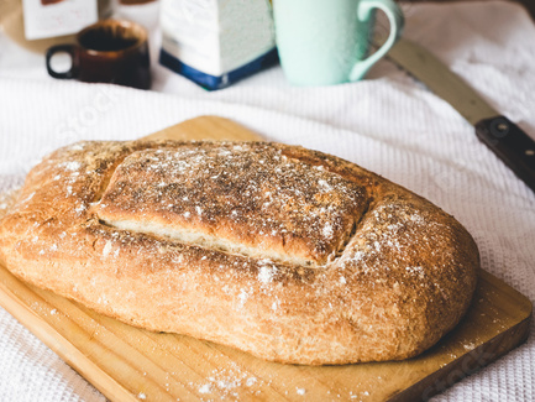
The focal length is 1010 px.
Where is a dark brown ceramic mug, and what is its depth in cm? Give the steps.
Pixel: (108, 55)
Endpoints: (46, 57), (147, 53)
Apparent size = √((147 - 46)² + (57 - 53)²) = 101 px
True size ≈ 8.8 cm
Distance from the camera = focal length × true size / apparent size = 1010 × 8.8 / 101 = 88.0 cm
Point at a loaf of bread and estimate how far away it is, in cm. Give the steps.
Pixel: (245, 249)
Endpoints: (11, 212), (475, 286)
Apparent size = √((475 - 11)² + (286 - 212)²) = 470 px
True size ≈ 28.1 cm
Distance from the camera = focal length × true size / apparent size = 1010 × 28.1 / 470 = 60.4 cm
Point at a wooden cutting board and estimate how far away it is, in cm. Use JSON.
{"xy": [205, 359], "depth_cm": 59.4}
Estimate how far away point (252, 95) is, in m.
0.883
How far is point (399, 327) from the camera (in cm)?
57.0
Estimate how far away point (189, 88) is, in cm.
91.2
